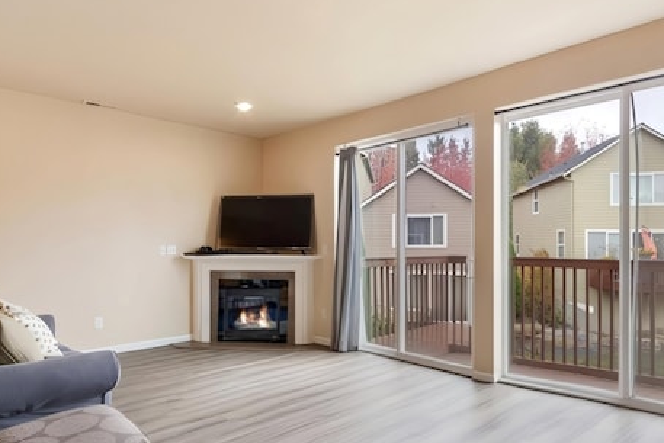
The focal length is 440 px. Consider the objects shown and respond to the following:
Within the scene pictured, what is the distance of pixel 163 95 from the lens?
14.0 ft

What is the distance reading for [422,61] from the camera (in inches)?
140

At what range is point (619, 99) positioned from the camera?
334 centimetres

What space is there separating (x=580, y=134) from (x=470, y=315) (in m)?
1.76

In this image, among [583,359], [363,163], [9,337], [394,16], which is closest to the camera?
[9,337]

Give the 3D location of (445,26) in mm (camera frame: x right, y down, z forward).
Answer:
(733, -1263, 2981)

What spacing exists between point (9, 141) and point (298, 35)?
2.98m

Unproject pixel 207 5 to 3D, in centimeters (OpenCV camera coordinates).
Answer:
(-75, -128, 267)

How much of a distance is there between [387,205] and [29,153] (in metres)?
3.59

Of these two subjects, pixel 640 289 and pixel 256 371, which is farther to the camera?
pixel 256 371

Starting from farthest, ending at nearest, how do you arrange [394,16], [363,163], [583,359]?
[363,163] → [583,359] → [394,16]

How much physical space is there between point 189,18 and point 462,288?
3.25 m

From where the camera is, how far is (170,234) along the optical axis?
5.13 m

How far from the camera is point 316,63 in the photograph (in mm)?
3546

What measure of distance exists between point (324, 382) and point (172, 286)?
7.81ft

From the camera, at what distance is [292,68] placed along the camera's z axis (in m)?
3.66

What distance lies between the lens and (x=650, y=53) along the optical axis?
306 cm

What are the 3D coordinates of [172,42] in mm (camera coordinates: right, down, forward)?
(-1137, -1260, 3154)

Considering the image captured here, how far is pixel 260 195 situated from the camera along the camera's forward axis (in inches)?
216

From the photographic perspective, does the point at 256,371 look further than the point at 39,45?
Yes

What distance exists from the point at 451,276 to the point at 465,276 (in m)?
0.20

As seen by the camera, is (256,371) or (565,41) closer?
(565,41)

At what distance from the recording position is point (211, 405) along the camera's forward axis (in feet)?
10.2
